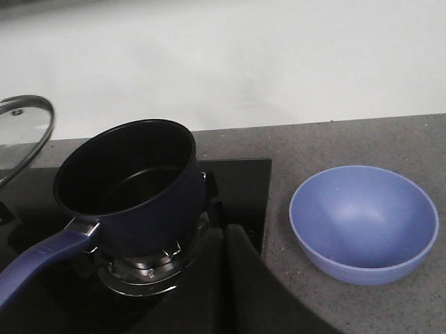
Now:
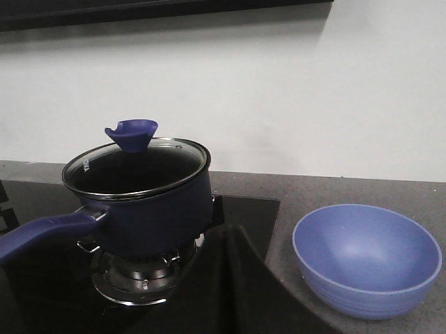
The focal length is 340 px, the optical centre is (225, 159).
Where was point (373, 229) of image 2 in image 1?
[368, 188]
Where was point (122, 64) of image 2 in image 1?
[77, 30]
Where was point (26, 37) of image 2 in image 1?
out of view
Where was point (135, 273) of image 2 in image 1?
[139, 264]
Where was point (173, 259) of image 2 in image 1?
[174, 253]
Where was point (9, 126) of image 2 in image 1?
out of view
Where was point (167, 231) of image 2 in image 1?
[163, 229]
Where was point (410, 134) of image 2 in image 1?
[400, 69]
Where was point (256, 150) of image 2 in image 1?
[240, 105]
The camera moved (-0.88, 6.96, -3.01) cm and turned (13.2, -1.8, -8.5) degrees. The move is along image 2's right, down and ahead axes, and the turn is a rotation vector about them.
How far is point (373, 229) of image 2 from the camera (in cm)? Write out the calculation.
Same point in image 1: (368, 188)
Lens distortion: small
Corrected for the turn = (368, 188) rotated by (-13.2, 1.8, 8.5) degrees = (377, 294)
Parallax in y = 294 - 229 = 65 px
Pixels from centre = 294 - 159 = 135 px
Depth = (focal length · move down - pixels from centre · move ahead) / parallax = (340 · 6.96 - 135 · (-3.01)) / 65 = (2366.4 - (-406.35)) / 65 = 2772.75 / 65 = 42.7 cm
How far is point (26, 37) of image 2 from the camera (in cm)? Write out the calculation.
Same point in image 1: out of view, so can't triangulate
Estimated depth ≈ 67.5 cm
